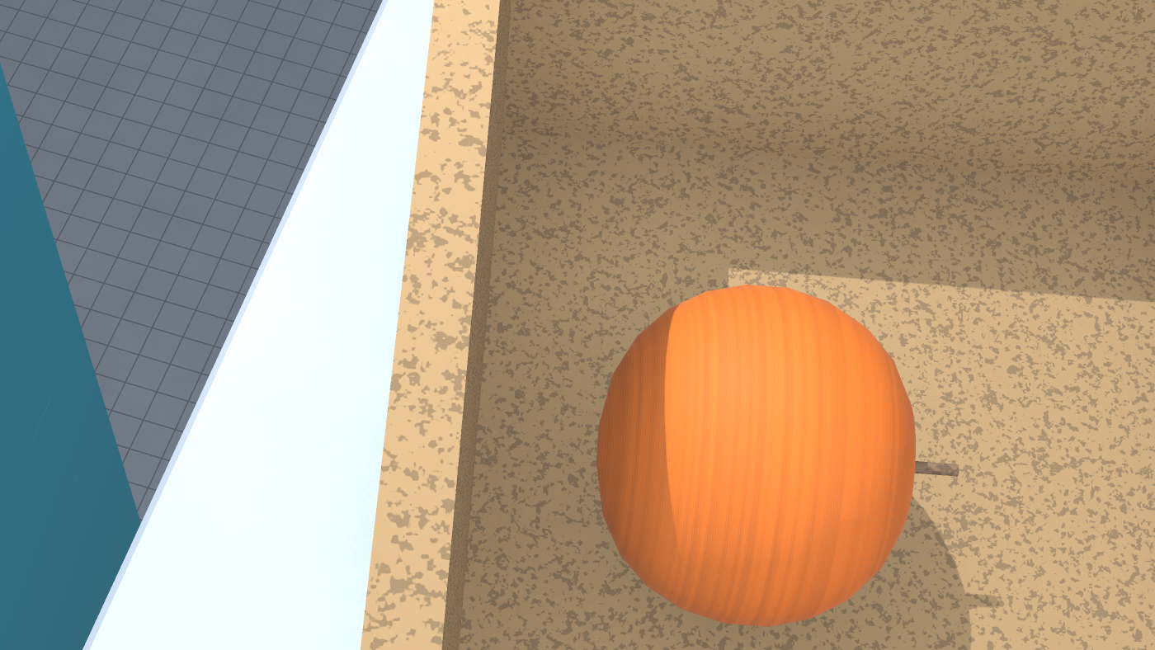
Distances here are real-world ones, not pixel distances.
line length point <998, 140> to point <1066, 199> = 0.025m
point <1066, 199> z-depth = 0.462m
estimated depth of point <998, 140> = 0.453m
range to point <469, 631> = 0.392m
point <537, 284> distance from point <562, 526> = 0.062m
